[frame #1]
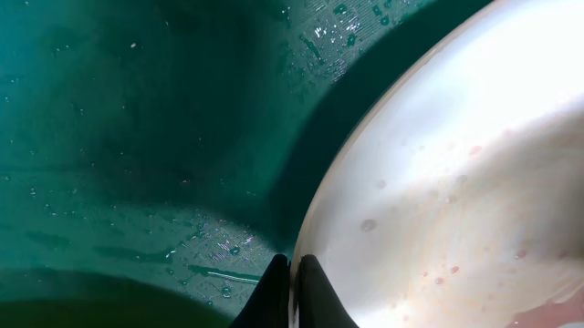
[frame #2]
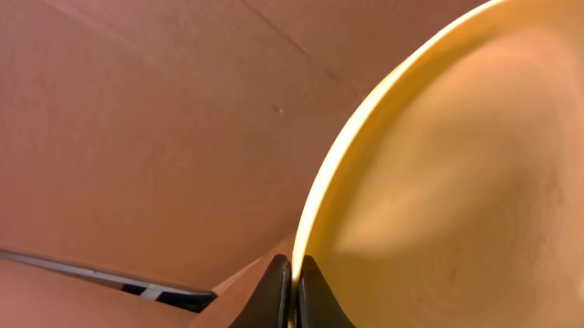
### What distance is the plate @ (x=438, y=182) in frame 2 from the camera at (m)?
Approximately 0.130 m.

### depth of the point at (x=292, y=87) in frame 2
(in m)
Approximately 0.484 m.

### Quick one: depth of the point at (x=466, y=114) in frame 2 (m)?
Approximately 0.127 m.

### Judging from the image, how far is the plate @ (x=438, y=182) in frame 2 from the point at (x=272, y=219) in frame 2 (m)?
Approximately 0.605 m.

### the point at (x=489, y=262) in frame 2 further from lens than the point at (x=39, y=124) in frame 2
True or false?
False.

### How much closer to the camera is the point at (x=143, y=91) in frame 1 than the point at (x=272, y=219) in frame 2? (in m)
0.633 m.

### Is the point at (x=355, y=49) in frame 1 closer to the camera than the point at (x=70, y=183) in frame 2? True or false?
True.

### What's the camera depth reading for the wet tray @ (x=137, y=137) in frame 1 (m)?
Approximately 0.083 m.

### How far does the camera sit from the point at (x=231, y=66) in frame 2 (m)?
Approximately 0.448 m.

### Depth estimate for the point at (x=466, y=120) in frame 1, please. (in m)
Approximately 0.090 m.

